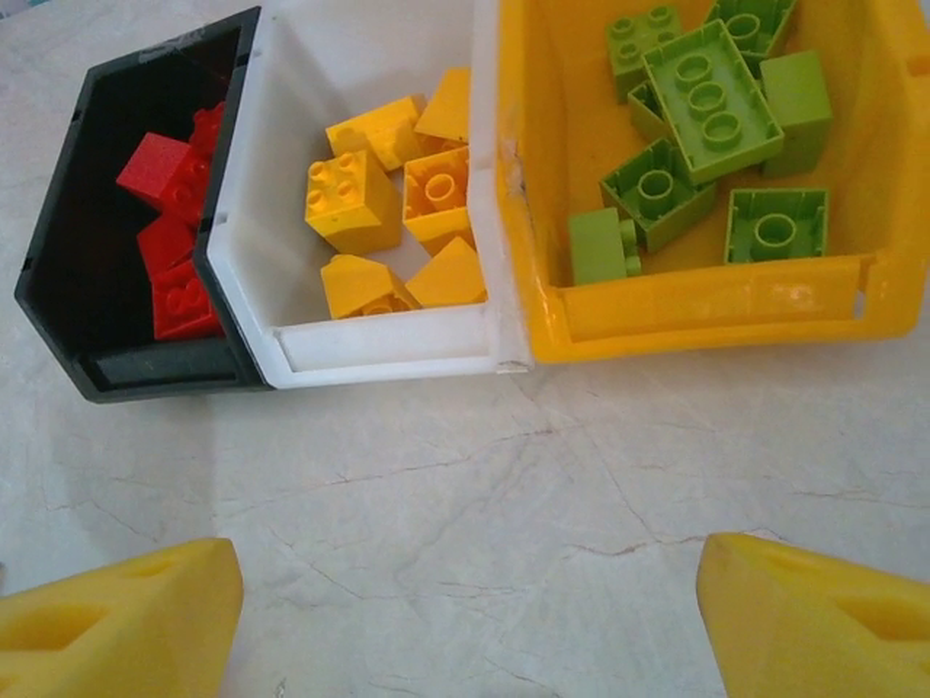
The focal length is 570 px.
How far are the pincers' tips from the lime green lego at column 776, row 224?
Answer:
18.0 cm
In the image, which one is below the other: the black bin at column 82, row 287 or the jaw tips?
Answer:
the jaw tips
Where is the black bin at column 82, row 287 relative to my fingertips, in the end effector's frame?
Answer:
left by 19.5 cm, down by 2.6 cm, forward by 20.5 cm
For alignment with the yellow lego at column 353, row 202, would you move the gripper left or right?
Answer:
left
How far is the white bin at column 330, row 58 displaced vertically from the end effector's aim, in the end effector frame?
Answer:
up by 7.8 cm
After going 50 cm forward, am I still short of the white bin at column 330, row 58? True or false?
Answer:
false
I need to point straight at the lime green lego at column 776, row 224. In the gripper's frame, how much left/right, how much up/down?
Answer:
right by 11.3 cm, up by 2.3 cm
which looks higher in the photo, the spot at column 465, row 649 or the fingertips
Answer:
the fingertips
